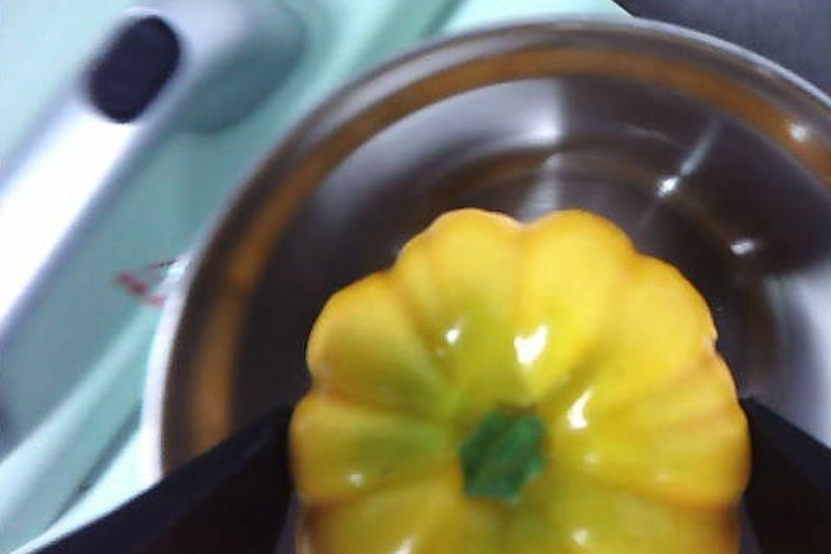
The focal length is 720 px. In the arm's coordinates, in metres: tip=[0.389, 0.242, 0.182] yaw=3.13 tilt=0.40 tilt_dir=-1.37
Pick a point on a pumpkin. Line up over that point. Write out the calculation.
Pumpkin: at (521, 514)
Where the gripper would land: (519, 428)
Error right in the picture ≈ 0.002 m
Error up in the picture ≈ -0.005 m
Picture right, in the arm's axes = (cos(yaw), sin(yaw)) = (cos(3.13), sin(3.13)) = (-1.000, 0.012)
Picture up, in the arm's axes = (-sin(yaw), cos(yaw)) = (-0.012, -1.000)
Move = error right · picture right + error up · picture up = 0.002 · (-1.000, 0.012) + (-0.005) · (-0.012, -1.000) = (-0.002, 0.005) m
Target = tip + move = (0.389, 0.242) + (-0.002, 0.005) = (0.387, 0.247) m
Distance to move = √((-0.002)² + 0.005²) = 0.005 m
Already lined up (within 0.02 m)? 0.005 < 0.02, so yes
